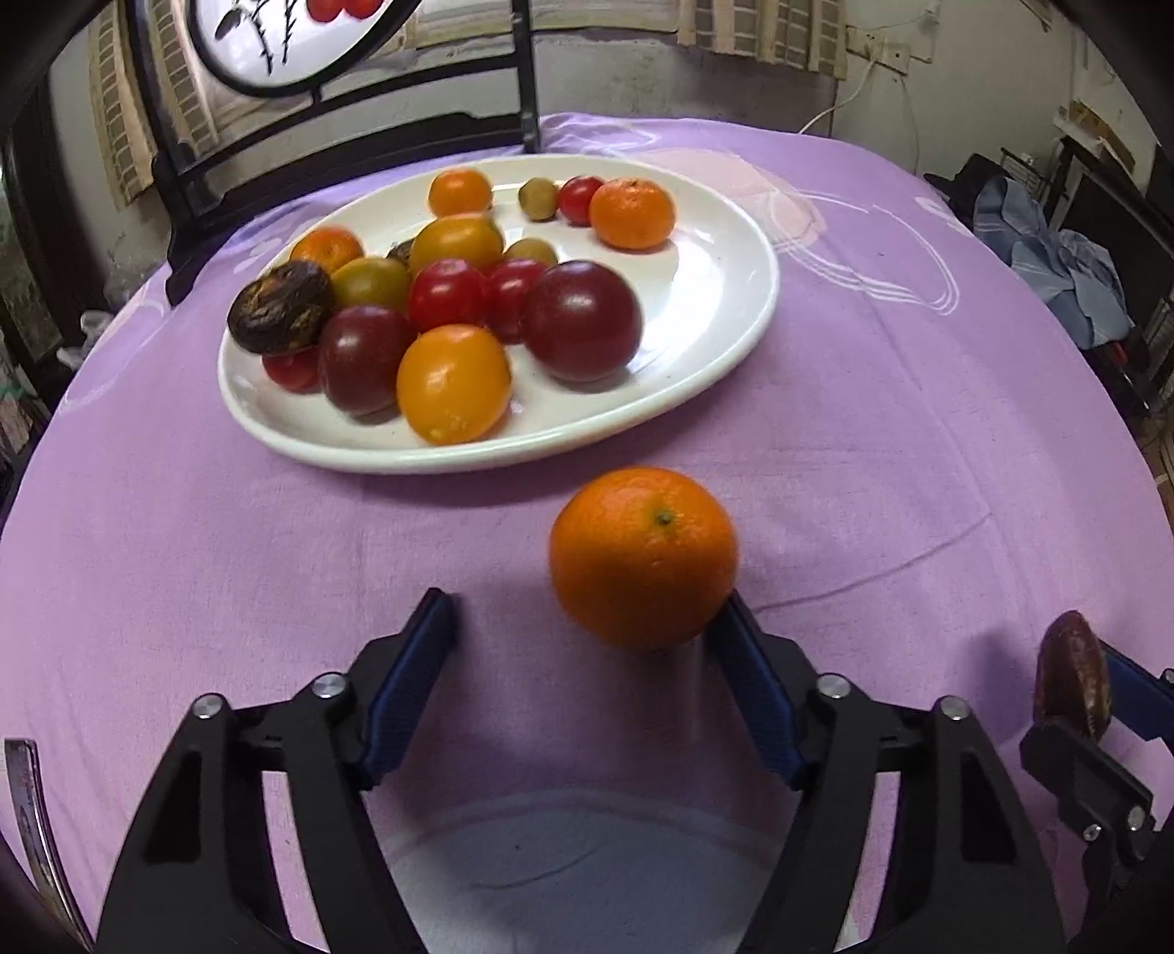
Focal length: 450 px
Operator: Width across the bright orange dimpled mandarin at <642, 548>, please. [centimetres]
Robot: Approx. 4.2 centimetres
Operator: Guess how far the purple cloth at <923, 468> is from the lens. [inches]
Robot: Approx. 5.5 inches
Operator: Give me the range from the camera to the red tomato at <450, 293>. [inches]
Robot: Approx. 5.3 inches
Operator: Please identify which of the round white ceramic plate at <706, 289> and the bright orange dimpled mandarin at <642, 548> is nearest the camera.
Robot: The bright orange dimpled mandarin
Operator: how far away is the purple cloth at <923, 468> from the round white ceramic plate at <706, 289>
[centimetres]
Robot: Approx. 12.0 centimetres
